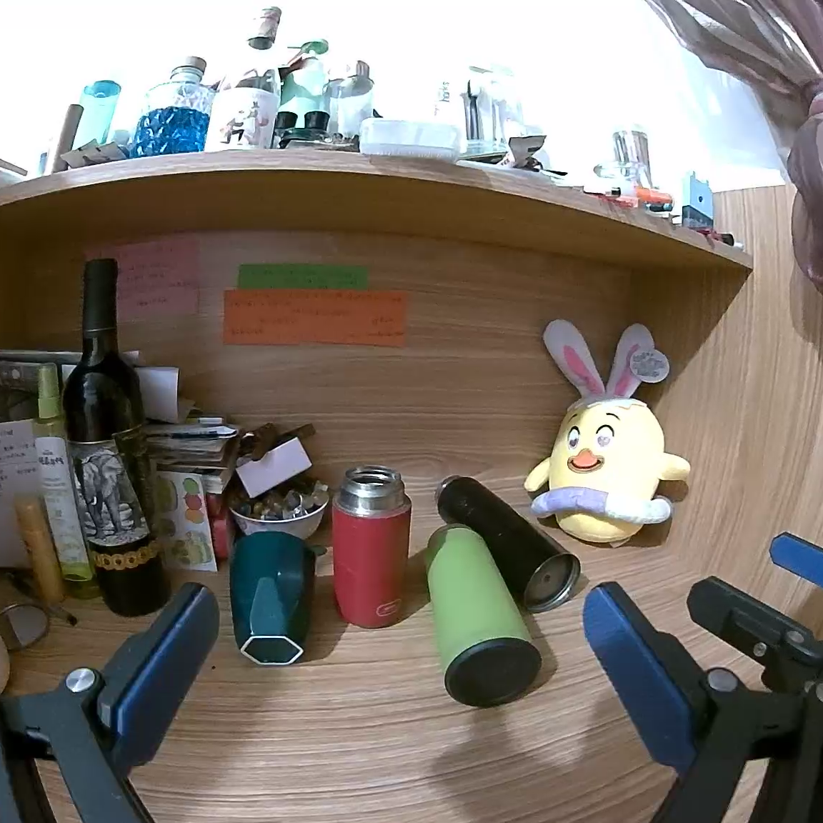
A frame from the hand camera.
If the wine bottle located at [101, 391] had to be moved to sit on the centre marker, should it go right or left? right
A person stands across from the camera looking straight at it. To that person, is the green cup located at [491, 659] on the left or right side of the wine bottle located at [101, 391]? left
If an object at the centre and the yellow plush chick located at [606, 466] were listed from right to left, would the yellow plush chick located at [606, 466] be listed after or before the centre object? before
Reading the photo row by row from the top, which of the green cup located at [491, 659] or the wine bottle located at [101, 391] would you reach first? the wine bottle
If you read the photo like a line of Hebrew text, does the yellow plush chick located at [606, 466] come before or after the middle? before
